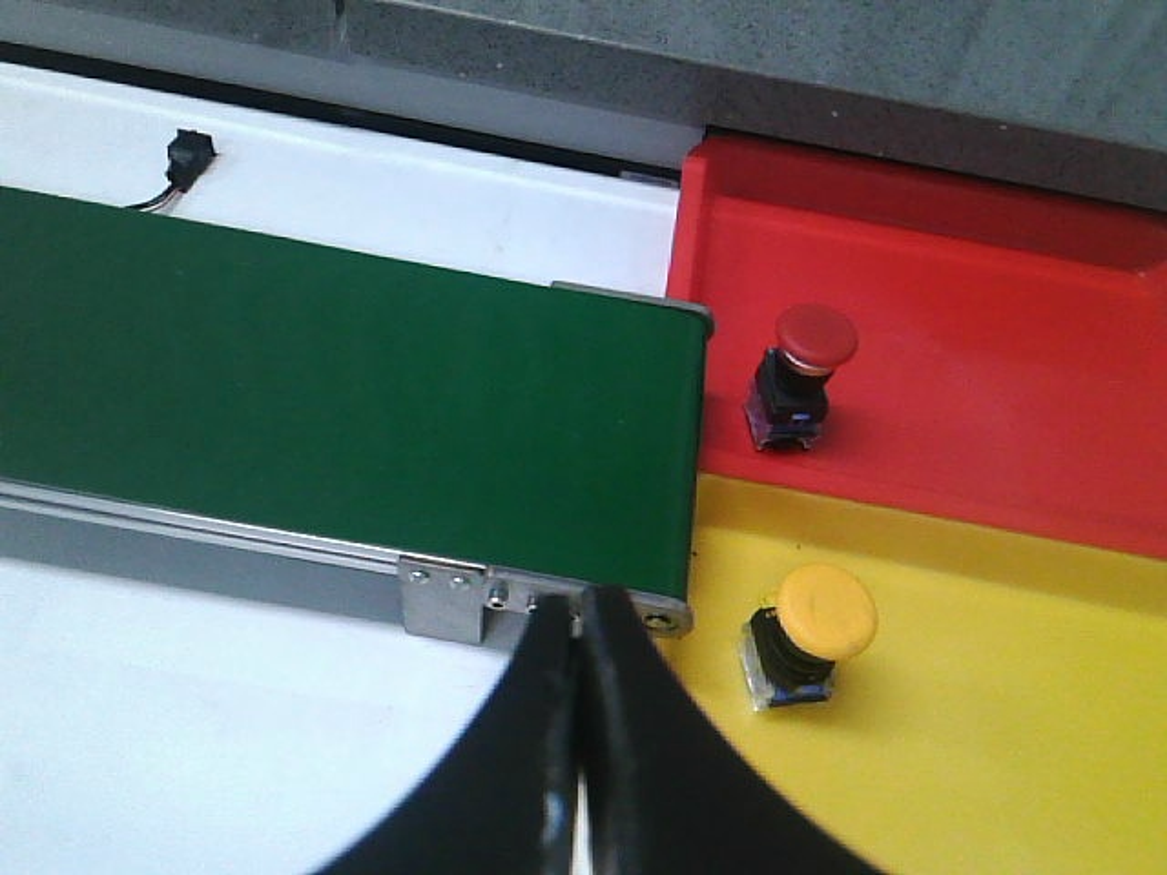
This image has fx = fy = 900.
> Which side edge of the image, left or right, would the yellow tray at pixel <991, 739> reach if pushed sideways along the longest route out?
left
> Say the red button at pixel <815, 332> is blown leftward. Does it drift toward the edge or the middle of the image?
the middle
> Hooking the red button at pixel <815, 332> and towing it rightward across the picture would take it which way, away from the centre or toward the centre?
away from the centre
> Which half of a non-mirrored copy of this photo contains the part of the yellow tray at pixel <991, 739>, right or left?
right
